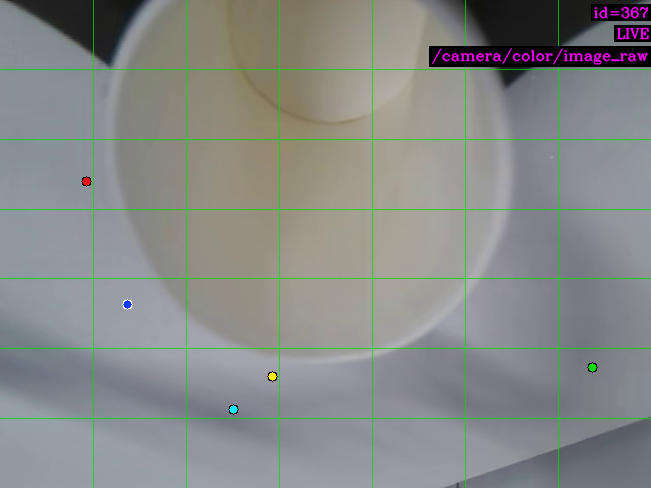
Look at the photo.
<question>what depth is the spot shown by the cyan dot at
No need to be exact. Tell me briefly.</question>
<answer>Maybe 15 inches.</answer>
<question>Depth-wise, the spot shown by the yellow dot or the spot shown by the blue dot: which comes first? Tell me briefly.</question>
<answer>The closer one is the spot shown by the blue dot.</answer>
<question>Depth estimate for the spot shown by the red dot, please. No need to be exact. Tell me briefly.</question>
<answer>9 inches or so.</answer>
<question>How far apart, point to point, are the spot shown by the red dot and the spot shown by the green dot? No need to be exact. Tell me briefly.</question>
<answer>It comes to 12 inches.</answer>
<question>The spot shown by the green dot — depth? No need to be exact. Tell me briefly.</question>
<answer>Roughly 12 inches from the viewpoint.</answer>
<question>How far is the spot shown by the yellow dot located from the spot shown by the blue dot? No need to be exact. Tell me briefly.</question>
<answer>Close to 4 inches.</answer>
